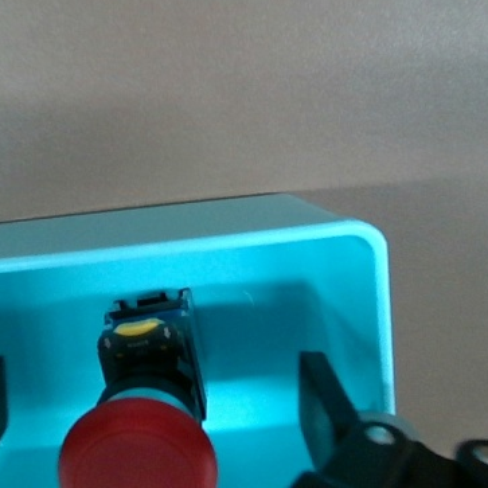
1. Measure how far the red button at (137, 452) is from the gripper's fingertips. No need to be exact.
~5 cm.
